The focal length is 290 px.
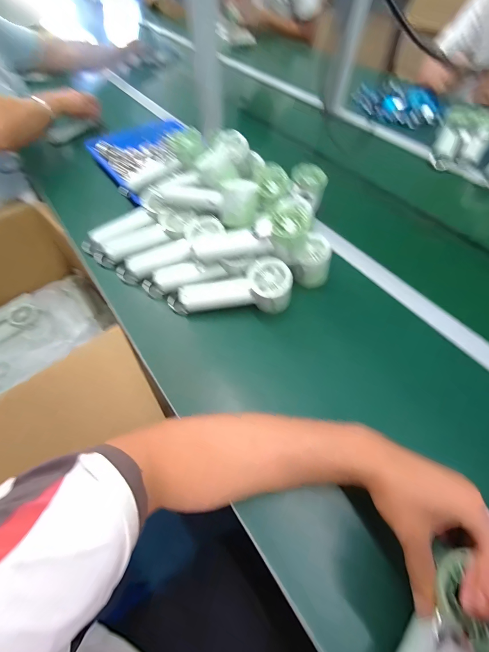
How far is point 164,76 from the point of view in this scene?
1.259 metres

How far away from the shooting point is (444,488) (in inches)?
10.44

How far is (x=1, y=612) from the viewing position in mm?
160

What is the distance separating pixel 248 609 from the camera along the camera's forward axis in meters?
0.440

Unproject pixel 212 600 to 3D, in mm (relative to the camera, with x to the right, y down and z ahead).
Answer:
(-52, 442, 464)

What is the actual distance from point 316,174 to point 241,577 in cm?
74.2

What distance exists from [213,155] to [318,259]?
26.5 centimetres

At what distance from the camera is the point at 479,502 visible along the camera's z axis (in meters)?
0.254

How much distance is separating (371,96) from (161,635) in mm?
1408

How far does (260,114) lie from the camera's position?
1520mm

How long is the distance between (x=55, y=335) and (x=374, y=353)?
760mm

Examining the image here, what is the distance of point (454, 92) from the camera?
0.880m

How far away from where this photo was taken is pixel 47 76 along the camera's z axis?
105.7cm

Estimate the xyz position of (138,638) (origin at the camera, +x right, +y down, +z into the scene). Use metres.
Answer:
(-0.164, 0.482, 0.444)

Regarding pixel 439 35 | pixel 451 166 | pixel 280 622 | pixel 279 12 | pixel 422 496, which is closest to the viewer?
pixel 422 496

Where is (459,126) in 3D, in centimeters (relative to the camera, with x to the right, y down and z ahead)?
(55.4, -51.6, 74.3)

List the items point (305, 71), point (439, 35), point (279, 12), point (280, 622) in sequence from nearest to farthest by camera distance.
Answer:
point (280, 622) < point (439, 35) < point (279, 12) < point (305, 71)

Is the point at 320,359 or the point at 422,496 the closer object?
the point at 422,496

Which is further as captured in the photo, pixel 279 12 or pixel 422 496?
pixel 279 12

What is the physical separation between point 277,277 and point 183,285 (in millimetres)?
153

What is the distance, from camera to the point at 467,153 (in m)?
0.718

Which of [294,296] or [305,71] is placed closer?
[294,296]

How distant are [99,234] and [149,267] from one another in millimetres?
139
